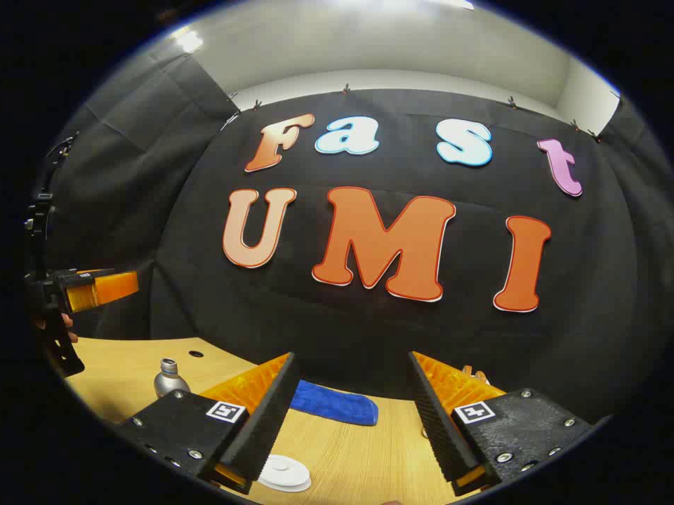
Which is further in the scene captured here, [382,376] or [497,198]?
[382,376]

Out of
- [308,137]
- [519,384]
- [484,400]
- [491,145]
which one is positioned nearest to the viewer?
[484,400]

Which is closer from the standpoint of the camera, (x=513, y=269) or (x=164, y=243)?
(x=513, y=269)

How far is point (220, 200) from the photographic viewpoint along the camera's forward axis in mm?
791

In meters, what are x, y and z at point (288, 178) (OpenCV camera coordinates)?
(-0.167, -0.283, 0.708)

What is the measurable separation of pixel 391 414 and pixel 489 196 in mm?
713

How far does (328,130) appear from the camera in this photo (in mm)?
731

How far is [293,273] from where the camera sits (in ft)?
2.08

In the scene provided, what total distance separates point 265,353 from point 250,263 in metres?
0.33

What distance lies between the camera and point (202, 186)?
85.3 centimetres

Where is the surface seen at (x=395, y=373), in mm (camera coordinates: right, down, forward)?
(155, 377, 516)

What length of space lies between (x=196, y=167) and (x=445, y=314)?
1.28 m

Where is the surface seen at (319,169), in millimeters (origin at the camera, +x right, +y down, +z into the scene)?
(-61, -305, 679)

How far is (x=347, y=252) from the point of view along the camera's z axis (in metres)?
0.59

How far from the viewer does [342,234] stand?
1.961ft

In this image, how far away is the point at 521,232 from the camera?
0.42 metres

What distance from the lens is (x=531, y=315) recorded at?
0.39 m

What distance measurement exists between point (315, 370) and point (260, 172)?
2.602 ft

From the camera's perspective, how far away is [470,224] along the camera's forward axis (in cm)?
48.1

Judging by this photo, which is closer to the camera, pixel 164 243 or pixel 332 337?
pixel 332 337

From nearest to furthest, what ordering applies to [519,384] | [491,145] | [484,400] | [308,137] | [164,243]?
[484,400]
[519,384]
[491,145]
[308,137]
[164,243]

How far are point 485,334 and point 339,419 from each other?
1.419 ft

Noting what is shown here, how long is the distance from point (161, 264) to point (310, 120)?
1.00m
